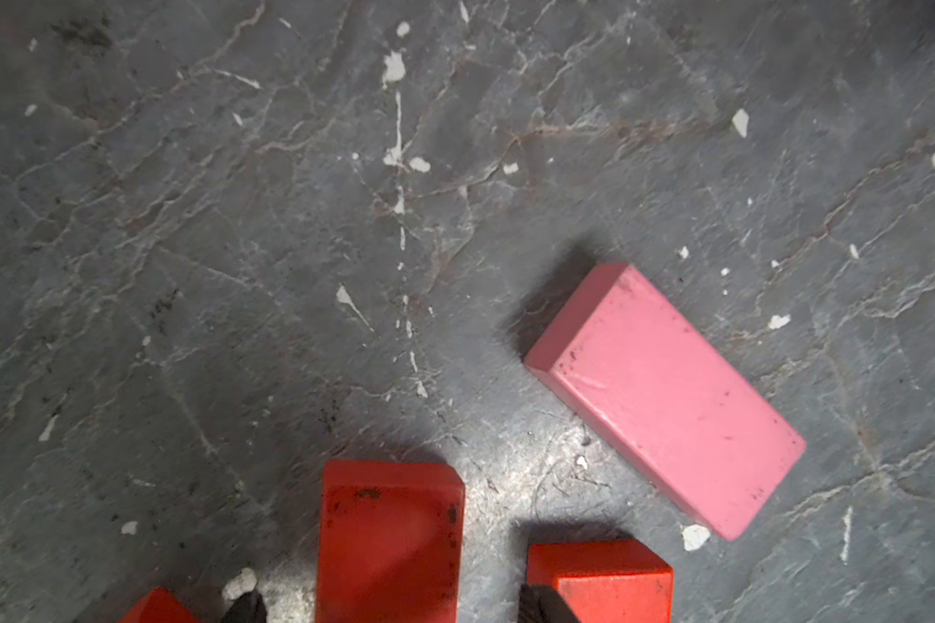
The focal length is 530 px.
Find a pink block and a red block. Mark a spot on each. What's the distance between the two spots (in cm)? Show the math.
Pink block: pixel (622, 356), depth ~ 10.9 cm
Red block: pixel (390, 531), depth ~ 10.6 cm
Gap in the image plane ~ 5.8 cm
Depth gap = 10.9 - 10.6 = 0.3 cm
Straight-line distance = sqrt(gap in the image plane**2 + depth gap**2) = sqrt(5.8**2 + 0.3**2) = 5.8 cm
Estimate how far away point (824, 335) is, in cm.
13.0
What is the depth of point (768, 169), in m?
0.126
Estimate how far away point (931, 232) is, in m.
0.132
